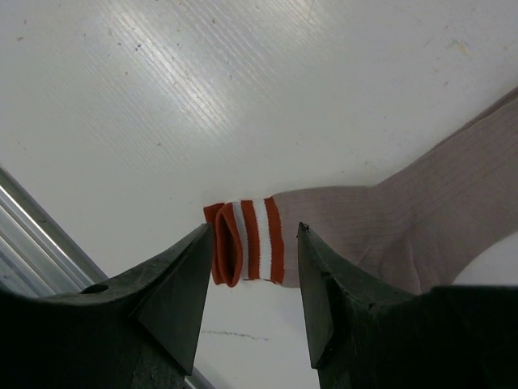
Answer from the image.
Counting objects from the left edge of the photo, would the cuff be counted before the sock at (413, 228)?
yes
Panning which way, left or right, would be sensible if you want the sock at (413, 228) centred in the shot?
right
